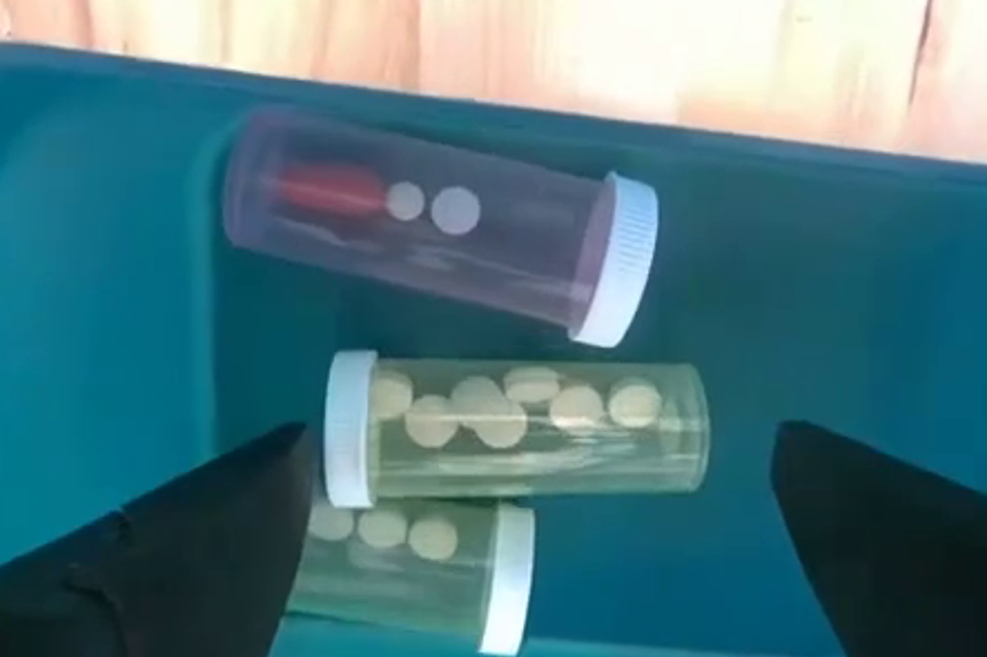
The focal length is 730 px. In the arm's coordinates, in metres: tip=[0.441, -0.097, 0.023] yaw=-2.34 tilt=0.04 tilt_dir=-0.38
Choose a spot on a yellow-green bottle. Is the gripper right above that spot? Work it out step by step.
Yellow-green bottle: pixel (520, 430)
Going straight down, the gripper lands at: (541, 413)
Error right in the image ~ -0.004 m
Error up in the image ~ -0.003 m
Image right, in the arm's axes = (cos(yaw), sin(yaw)) = (cos(-2.34), sin(-2.34)) = (-0.696, -0.718)
Image up, in the arm's axes = (-sin(yaw), cos(yaw)) = (0.718, -0.696)
Move = error right * image right + error up * image up = -0.004 * (-0.696, -0.718) + (-0.003) * (0.718, -0.696) = (0.001, 0.005) m
New position = tip + move = (0.441, -0.097) + (0.001, 0.005) = (0.442, -0.092) m
Length of the move = sqrt(0.001**2 + 0.005**2) = 0.005 m
Lined up (within 0.02 m)? 0.005 < 0.02, so yes
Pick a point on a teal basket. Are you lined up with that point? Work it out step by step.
Teal basket: pixel (7, 275)
Going straight down, the gripper lands at: (541, 413)
Error right in the image ~ -0.063 m
Error up in the image ~ 0.031 m
Image right, in the arm's axes = (cos(yaw), sin(yaw)) = (cos(-2.34), sin(-2.34)) = (-0.696, -0.718)
Image up, in the arm's axes = (-sin(yaw), cos(yaw)) = (0.718, -0.696)
Move = error right * image right + error up * image up = -0.063 * (-0.696, -0.718) + 0.031 * (0.718, -0.696) = (0.066, 0.024) m
New position = tip + move = (0.441, -0.097) + (0.066, 0.024) = (0.507, -0.073) m
Length of the move = sqrt(0.066**2 + 0.024**2) = 0.070 m
Lined up (within 0.02 m)? 0.070 >= 0.02, so no
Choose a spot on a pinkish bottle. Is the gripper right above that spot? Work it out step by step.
Pinkish bottle: pixel (428, 221)
Going straight down, the gripper lands at: (541, 413)
Error right in the image ~ -0.018 m
Error up in the image ~ 0.031 m
Image right, in the arm's axes = (cos(yaw), sin(yaw)) = (cos(-2.34), sin(-2.34)) = (-0.696, -0.718)
Image up, in the arm's axes = (-sin(yaw), cos(yaw)) = (0.718, -0.696)
Move = error right * image right + error up * image up = -0.018 * (-0.696, -0.718) + 0.031 * (0.718, -0.696) = (0.035, -0.009) m
New position = tip + move = (0.441, -0.097) + (0.035, -0.009) = (0.476, -0.106) m
Length of the move = sqrt(0.035**2 + (-0.009)**2) = 0.036 m
Lined up (within 0.02 m)? 0.036 >= 0.02, so no
